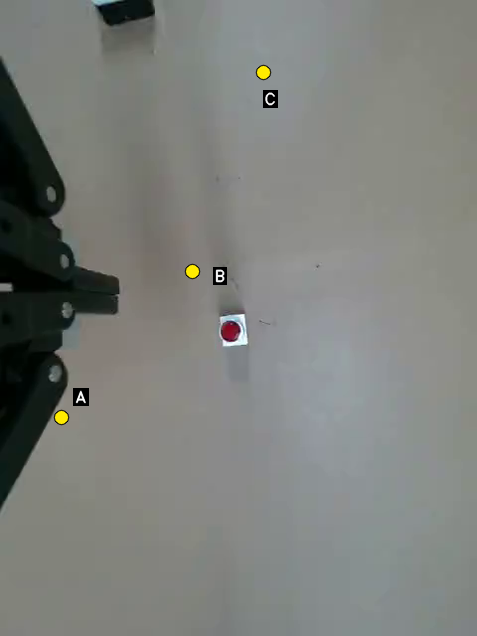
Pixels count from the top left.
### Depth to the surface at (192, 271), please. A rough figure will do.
0.51 m

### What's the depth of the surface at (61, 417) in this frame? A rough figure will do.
0.54 m

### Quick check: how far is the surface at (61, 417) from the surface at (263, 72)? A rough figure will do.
0.54 m

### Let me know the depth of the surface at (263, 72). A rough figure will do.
0.50 m

